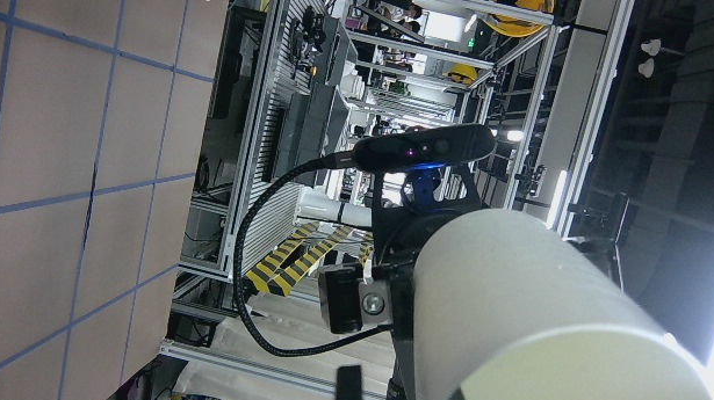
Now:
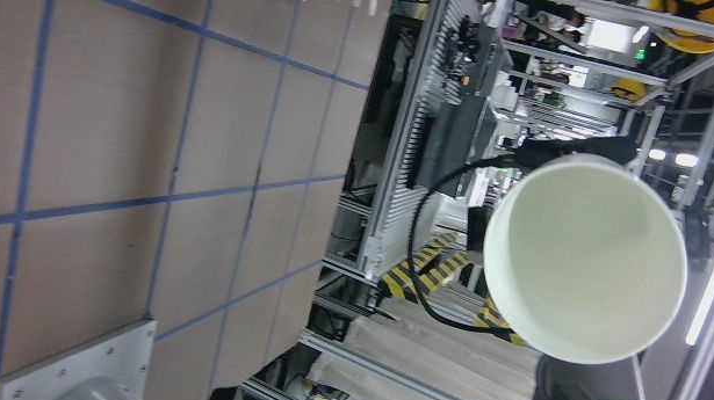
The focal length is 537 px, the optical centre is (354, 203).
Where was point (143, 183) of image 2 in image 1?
out of view
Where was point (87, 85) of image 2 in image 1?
out of view
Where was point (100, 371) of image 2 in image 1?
out of view
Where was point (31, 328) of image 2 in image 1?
out of view
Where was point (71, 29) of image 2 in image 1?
out of view
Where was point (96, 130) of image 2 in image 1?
out of view
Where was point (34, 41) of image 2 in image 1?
out of view
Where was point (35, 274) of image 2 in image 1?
out of view
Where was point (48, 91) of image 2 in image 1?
out of view
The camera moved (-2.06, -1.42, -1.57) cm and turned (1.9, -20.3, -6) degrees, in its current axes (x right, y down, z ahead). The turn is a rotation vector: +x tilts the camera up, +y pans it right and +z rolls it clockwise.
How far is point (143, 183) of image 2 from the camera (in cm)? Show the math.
Same point in image 1: out of view, so can't triangulate
Depth: about 63.6 cm
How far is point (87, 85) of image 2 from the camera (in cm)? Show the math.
Same point in image 1: out of view, so can't triangulate
Depth: about 52.8 cm
